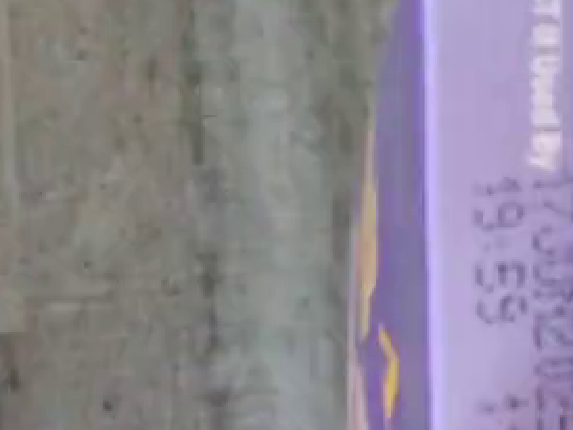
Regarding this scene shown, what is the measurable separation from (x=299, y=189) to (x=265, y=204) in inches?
0.51

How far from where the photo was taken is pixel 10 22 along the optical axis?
0.401 m

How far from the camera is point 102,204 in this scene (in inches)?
15.61

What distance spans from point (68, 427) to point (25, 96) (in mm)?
113

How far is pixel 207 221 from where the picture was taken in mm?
396

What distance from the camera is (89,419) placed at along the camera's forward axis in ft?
1.282

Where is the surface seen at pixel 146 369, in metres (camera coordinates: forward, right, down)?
(0.392, -0.048, 0.053)

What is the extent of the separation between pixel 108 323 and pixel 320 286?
0.074 meters

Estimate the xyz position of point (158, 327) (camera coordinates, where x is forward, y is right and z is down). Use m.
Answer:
(0.393, -0.044, 0.038)

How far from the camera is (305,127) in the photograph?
399mm

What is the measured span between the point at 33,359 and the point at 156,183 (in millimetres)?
73

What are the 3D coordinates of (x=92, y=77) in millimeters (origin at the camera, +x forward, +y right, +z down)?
(400, -66, -46)

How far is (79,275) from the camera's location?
394 mm

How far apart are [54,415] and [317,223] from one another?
4.37 inches

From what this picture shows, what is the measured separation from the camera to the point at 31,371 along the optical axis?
0.392 meters

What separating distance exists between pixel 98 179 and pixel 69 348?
0.058 meters

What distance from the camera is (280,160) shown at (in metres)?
0.398

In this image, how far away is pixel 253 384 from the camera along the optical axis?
392 mm
